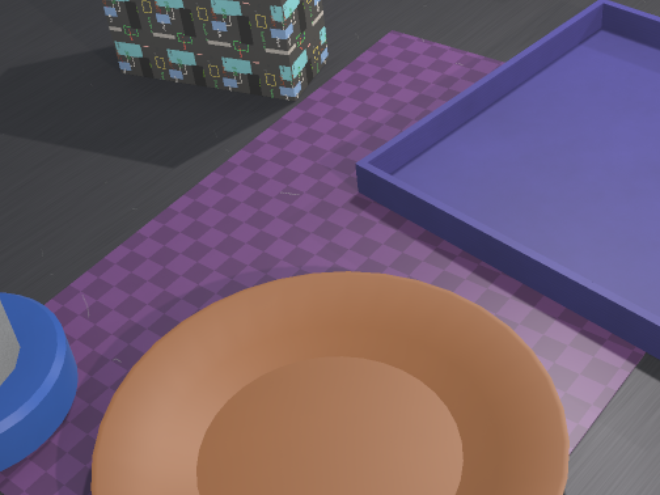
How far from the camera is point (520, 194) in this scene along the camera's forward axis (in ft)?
2.336

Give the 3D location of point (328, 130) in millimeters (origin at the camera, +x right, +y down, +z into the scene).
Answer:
(-2, -89, 797)

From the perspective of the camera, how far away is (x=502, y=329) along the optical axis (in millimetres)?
594

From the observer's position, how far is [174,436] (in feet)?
1.893

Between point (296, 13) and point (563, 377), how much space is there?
36.2cm

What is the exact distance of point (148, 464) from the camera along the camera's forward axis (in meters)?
0.560

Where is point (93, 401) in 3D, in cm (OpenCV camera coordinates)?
(-14.0, 9.1, 61.4)

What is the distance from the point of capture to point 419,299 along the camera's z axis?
0.623 meters

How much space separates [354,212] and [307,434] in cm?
19.4

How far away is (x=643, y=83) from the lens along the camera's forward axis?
79.4cm

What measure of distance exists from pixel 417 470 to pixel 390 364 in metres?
0.076

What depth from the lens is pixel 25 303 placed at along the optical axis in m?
0.633

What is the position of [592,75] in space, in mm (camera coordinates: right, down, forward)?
(199, -131, 809)

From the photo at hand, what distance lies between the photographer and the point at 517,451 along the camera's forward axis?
542 millimetres

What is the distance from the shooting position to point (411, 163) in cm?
75.1
